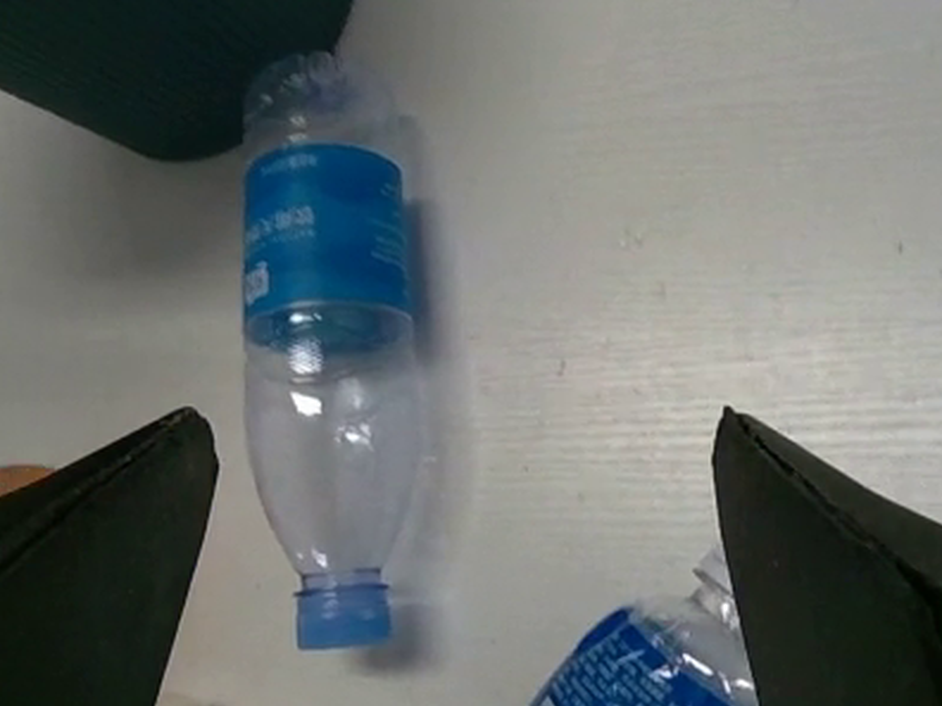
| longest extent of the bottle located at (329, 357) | 9in |
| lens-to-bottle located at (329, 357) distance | 13in |
